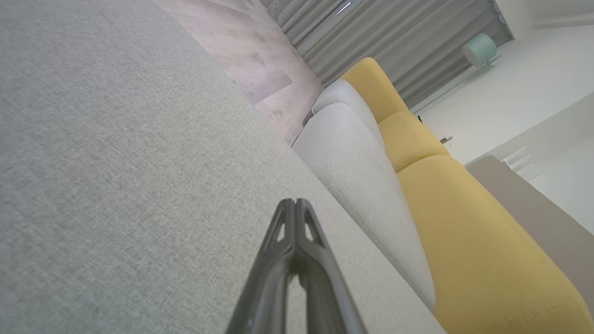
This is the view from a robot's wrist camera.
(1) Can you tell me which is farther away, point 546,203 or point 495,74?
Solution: Point 495,74 is more distant.
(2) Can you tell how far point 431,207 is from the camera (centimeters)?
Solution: Estimated at 120.2 cm.
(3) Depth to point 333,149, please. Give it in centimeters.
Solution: Close to 79.9 cm.
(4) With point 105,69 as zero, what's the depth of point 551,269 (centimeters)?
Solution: By about 51.3 cm.
